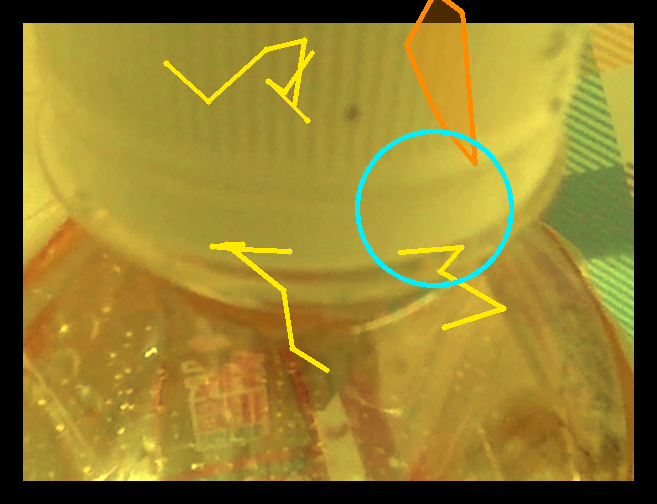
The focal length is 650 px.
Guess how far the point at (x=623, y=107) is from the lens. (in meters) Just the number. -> 0.605
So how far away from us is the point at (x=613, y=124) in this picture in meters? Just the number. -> 0.614
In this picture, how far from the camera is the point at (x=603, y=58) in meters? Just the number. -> 0.598
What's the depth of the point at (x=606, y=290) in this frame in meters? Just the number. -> 0.669
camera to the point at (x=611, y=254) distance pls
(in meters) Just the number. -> 0.655
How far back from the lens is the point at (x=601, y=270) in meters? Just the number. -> 0.665
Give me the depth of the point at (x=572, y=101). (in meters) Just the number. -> 0.622
